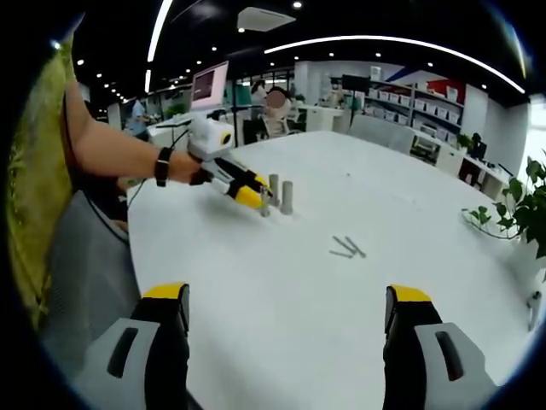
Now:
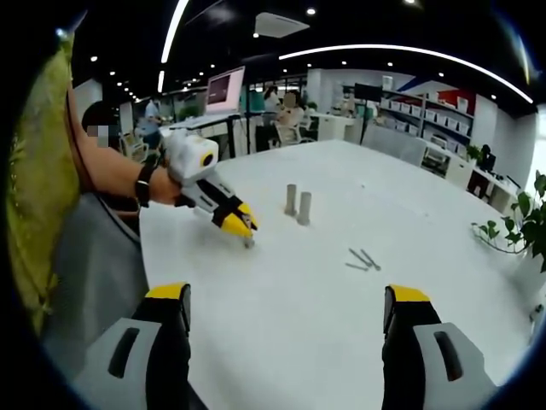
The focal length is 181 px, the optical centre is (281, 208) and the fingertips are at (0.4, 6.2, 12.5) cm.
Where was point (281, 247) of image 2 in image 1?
[266, 237]
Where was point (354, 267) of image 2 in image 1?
[339, 254]
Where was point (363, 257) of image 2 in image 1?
[348, 244]
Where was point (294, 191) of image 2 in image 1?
[276, 181]
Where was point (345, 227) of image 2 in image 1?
[330, 215]
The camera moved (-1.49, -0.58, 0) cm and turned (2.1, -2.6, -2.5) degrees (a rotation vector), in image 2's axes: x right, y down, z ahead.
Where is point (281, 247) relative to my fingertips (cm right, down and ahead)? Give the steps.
In image 1: (266, 237)
Lens distortion: small
With the camera's turn undone = (266, 237) rotated by (-2.1, 2.6, 2.5) degrees = (273, 243)
Disparity in x = 273 - 281 = -8 px, too small to triangulate
Depth by eye ≈ 30.4 cm
Right of the camera = (x - centre x) × depth / focal length = (281 - 281) × 30.4 / 181 = 0.0 cm
Down from the camera = (y - centre y) × depth / focal length = (247 - 208) × 30.4 / 181 = 6.6 cm
Offset = (right, down, depth) - fingertips = (0.0, 6.6, 30.4) - (0.4, 6.2, 12.5) = (-0.4, 0.4, 17.9) cm
Between the fingers? no
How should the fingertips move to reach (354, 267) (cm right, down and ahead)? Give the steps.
In image 1: (339, 254)
Lens distortion: small
With the camera's turn undone = (339, 254) rotated by (-2.1, 2.6, 2.5) degrees = (347, 265)
Disparity in x = 347 - 354 = -7 px, too small to triangulate
Depth by eye ≈ 26.3 cm
Right of the camera ≈ 11.7 cm
Down from the camera ≈ 9.5 cm
Offset = (right, down, depth) - fingertips = (11.7, 9.5, 26.3) - (0.4, 6.2, 12.5) = (11.3, 3.3, 13.8) cm
Between the fingers? no
